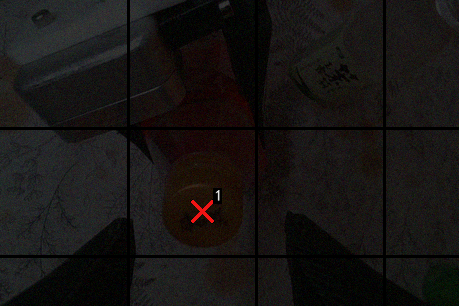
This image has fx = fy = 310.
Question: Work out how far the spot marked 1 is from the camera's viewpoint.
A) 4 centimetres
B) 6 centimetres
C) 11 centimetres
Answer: C

